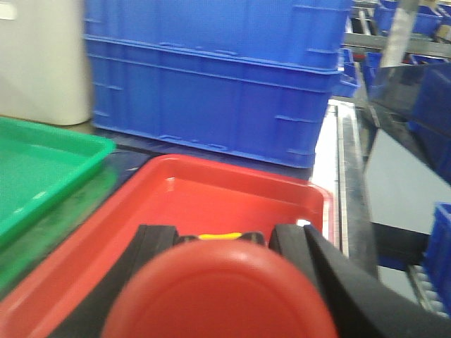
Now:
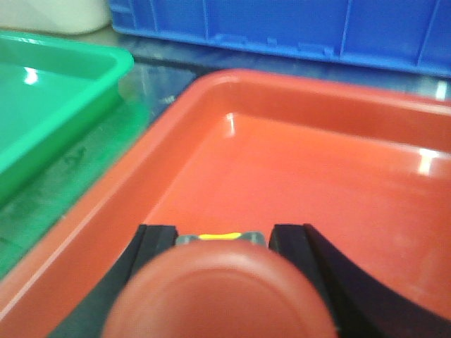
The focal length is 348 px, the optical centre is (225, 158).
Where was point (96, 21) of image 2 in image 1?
[81, 118]
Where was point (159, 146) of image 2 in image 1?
[134, 189]
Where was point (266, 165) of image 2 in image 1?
[188, 203]
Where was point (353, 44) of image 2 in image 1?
[237, 145]
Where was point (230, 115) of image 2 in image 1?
[170, 179]
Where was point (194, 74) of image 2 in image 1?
[148, 156]
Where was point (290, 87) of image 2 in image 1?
[202, 165]
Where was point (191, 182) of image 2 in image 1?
[148, 209]
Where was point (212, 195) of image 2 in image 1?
[160, 215]
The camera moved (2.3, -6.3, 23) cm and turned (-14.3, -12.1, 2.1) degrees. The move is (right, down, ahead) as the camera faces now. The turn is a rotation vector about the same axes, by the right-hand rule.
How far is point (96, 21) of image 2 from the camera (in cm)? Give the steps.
Match in image 1: (81, 118)
Lens distortion: small
Without the rotation = (81, 118) rotated by (14.3, 12.1, -2.1) degrees = (153, 35)
Disparity in x = 153 - 96 = 57 px
Pixels from centre = 153 - 225 = -72 px
Depth = (focal length · move right - pixels from centre · move ahead) / disparity = (348 · 2.3 - (-72) · 23) / 57 = (800.4 - (-1656)) / 57 = 2456.4 / 57 = 43.1 cm
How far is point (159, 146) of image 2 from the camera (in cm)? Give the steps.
Match in image 1: (134, 189)
Lens distortion: small
Without the rotation = (134, 189) rotated by (14.3, 12.1, -2.1) degrees = (209, 104)
Disparity in x = 209 - 159 = 50 px
Pixels from centre = 209 - 225 = -16 px
Depth = (focal length · move right - pixels from centre · move ahead) / disparity = (348 · 2.3 - (-16) · 23) / 50 = (800.4 - (-368)) / 50 = 1168.4 / 50 = 23.4 cm
